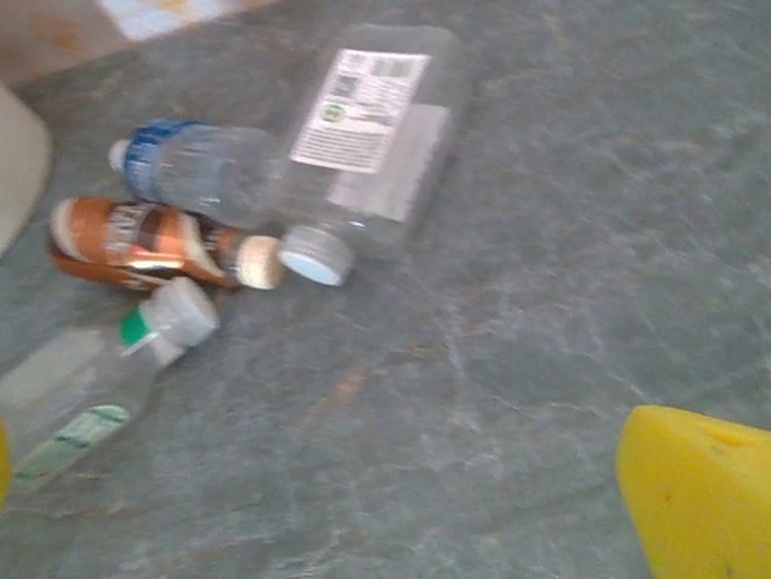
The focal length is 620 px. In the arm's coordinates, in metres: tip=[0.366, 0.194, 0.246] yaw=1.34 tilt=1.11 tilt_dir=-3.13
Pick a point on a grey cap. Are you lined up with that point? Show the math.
Grey cap: pixel (312, 252)
Going straight down, the gripper lands at: (544, 555)
Offset right in the image ≈ -0.087 m
Offset up in the image ≈ 0.148 m
Image right, in the arm's axes = (cos(yaw), sin(yaw)) = (cos(1.34), sin(1.34)) = (0.229, 0.973)
Image up, in the arm's axes = (-sin(yaw), cos(yaw)) = (-0.973, 0.229)
Move = offset right × image right + offset up × image up = -0.087 × (0.229, 0.973) + 0.148 × (-0.973, 0.229) = (-0.164, -0.051) m
New position = tip + move = (0.366, 0.194) + (-0.164, -0.051) = (0.202, 0.143) m
Length of the move = √((-0.164)² + (-0.051)²) = 0.172 m
Lined up (within 0.02 m)? 0.172 ≥ 0.02, so no
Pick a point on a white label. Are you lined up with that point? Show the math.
White label: pixel (346, 134)
Going straight down, the gripper lands at: (544, 555)
Offset right in the image ≈ -0.059 m
Offset up in the image ≈ 0.214 m
Image right, in the arm's axes = (cos(yaw), sin(yaw)) = (cos(1.34), sin(1.34)) = (0.229, 0.973)
Image up, in the arm's axes = (-sin(yaw), cos(yaw)) = (-0.973, 0.229)
Move = offset right × image right + offset up × image up = -0.059 × (0.229, 0.973) + 0.214 × (-0.973, 0.229) = (-0.222, -0.008) m
New position = tip + move = (0.366, 0.194) + (-0.222, -0.008) = (0.144, 0.186) m
Length of the move = √((-0.222)² + (-0.008)²) = 0.222 m
Lined up (within 0.02 m)? 0.222 ≥ 0.02, so no
